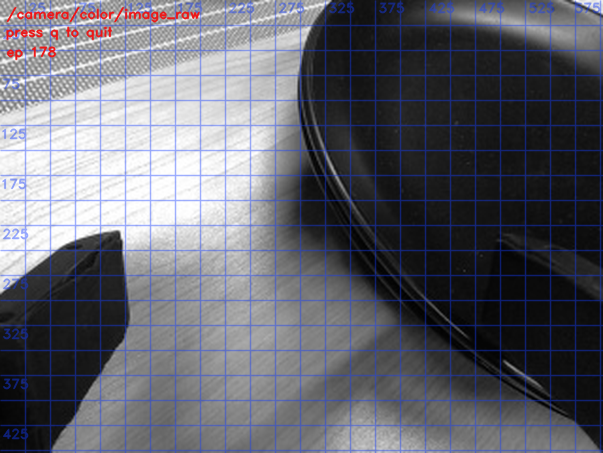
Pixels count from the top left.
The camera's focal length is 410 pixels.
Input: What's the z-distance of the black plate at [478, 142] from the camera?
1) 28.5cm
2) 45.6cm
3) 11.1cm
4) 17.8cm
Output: 4
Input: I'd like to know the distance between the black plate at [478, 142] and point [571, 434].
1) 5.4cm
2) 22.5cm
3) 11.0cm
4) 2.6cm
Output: 3
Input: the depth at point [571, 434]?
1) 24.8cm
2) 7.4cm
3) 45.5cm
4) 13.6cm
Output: 4
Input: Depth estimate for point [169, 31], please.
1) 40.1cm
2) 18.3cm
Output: 2
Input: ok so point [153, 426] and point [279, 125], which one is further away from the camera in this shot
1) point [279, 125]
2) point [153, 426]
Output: 1
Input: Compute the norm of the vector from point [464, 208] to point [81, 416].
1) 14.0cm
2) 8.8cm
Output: 1
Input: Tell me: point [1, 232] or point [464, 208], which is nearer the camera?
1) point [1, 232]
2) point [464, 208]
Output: 1
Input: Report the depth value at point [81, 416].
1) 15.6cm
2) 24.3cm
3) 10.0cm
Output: 3
